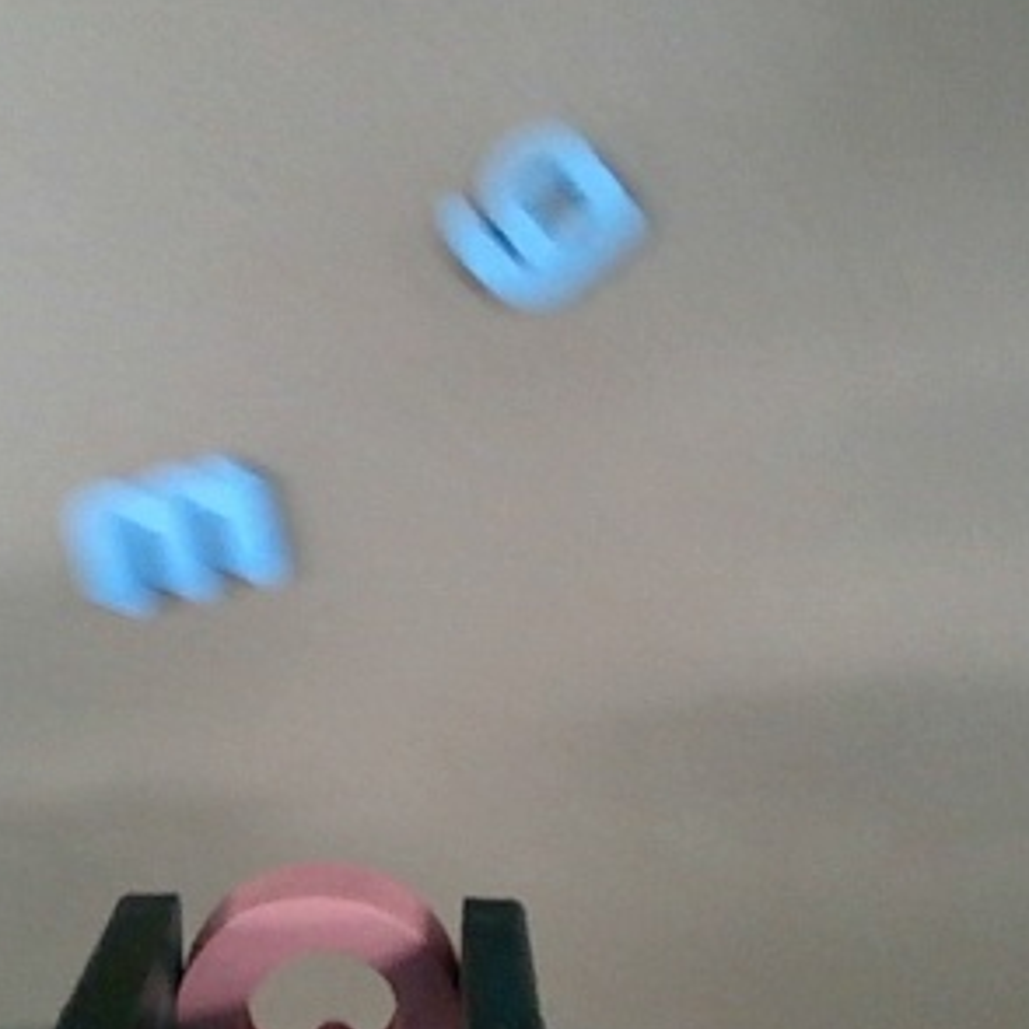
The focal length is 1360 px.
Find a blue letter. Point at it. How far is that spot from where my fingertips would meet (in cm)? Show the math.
Where the fingertips would meet: pixel (317, 1018), depth ≈ 16.4 cm
Blue letter: pixel (551, 225), depth ≈ 26.1 cm
Forward = object depth − fingertip depth = 26.1 − 16.4 = 9.7 cm
Right of the fingertips ≈ 3.9 cm
Down from the fingertips ≈ -11.6 cm
Distance = √(forward² + right² + down²) = √(9.7² + 3.9² + (-11.6)²) = 15.6 cm
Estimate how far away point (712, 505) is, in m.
0.273
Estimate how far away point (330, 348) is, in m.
0.269
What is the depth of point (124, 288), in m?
0.268
